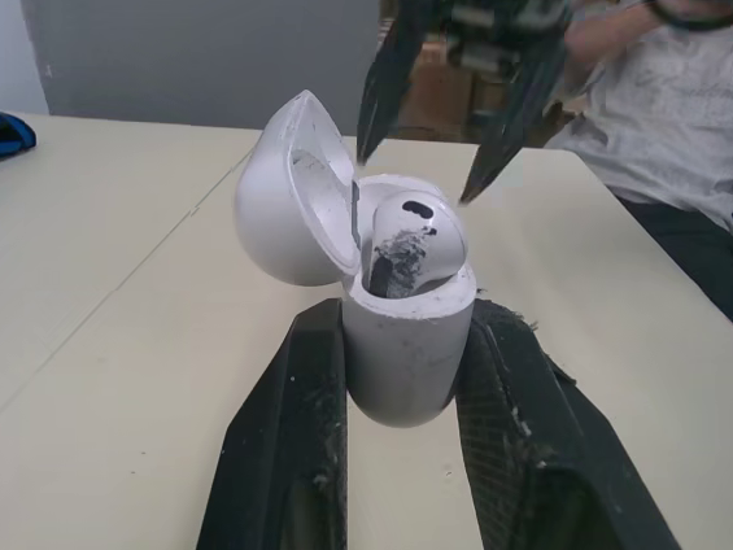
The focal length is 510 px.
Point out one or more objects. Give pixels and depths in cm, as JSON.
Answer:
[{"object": "earbud case", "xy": [409, 356], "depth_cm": 7.3}, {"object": "seated earbud", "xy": [409, 239], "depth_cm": 7.2}]

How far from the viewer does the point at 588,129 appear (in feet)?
3.174

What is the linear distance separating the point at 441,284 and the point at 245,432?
0.107 feet

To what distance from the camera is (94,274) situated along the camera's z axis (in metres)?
0.339

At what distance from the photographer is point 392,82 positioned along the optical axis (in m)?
0.207

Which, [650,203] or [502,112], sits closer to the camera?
[502,112]

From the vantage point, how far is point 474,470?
2.97 inches

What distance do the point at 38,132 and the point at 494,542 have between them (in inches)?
27.66

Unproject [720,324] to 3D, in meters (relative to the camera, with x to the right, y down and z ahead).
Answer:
(0.231, 0.033, 0.334)

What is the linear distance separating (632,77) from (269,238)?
105.3 centimetres

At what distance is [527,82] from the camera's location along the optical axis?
186 mm

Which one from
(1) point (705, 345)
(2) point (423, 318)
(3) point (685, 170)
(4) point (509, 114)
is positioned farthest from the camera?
(3) point (685, 170)

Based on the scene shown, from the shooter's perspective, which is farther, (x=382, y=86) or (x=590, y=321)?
(x=590, y=321)

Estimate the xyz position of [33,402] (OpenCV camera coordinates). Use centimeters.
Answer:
(-16.0, 6.1, 24.0)

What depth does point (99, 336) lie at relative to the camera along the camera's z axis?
11.20 inches

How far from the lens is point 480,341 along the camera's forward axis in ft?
0.241

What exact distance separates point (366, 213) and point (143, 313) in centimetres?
26.7

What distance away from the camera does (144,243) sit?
380mm
